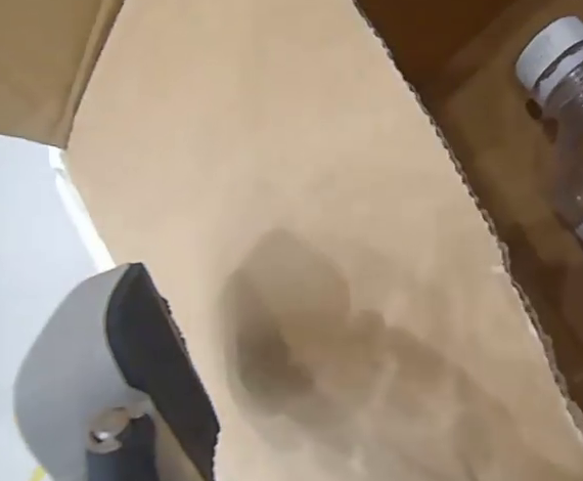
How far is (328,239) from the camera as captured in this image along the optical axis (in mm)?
111

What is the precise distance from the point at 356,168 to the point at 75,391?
0.067m

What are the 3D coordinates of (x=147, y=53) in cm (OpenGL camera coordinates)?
(-3.9, 5.2, -15.0)

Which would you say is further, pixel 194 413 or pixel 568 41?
pixel 568 41

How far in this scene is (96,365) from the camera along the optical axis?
3.70 inches

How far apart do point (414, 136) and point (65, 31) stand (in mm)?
115

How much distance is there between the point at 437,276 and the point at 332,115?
1.60 inches

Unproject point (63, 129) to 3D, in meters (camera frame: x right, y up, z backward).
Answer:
(-0.078, 0.038, -0.190)

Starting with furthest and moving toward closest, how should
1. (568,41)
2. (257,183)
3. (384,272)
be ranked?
(568,41) > (257,183) > (384,272)

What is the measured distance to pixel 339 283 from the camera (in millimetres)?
110

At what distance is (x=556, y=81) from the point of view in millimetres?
179

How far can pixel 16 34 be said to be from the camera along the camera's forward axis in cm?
15.3

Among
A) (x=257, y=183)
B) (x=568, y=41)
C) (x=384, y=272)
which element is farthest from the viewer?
(x=568, y=41)

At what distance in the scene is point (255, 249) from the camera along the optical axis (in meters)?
0.129

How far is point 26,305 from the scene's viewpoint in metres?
2.757

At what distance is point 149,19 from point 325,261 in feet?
0.282

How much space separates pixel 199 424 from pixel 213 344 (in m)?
0.037

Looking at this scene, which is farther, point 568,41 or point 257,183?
point 568,41

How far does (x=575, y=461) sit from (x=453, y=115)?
19.6cm

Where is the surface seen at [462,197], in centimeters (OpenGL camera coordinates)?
(3.1, 0.8, -8.6)

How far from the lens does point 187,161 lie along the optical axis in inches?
5.67

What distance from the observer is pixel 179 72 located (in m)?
0.141

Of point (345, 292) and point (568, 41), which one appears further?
point (568, 41)
